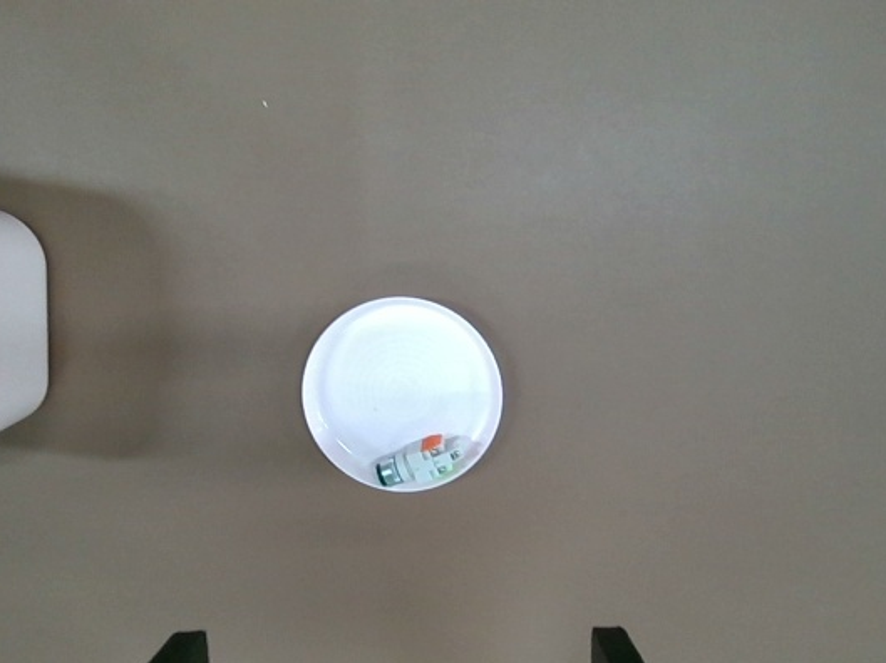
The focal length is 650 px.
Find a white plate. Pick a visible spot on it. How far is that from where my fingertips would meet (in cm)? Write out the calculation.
Where the fingertips would meet: pixel (401, 640), depth ≈ 16.4 cm
White plate: pixel (397, 375), depth ≈ 60.4 cm
Forward = object depth - fingertip depth = 60.4 - 16.4 = 44.0 cm
Right of the fingertips ≈ -3.2 cm
Down from the fingertips ≈ -8.6 cm
Total distance = √(forward² + right² + down²) = √(44.0² + (-3.2)² + (-8.6)²) = 44.9 cm
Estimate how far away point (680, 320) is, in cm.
58.4
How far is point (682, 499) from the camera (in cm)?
62.7
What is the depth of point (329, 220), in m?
0.577
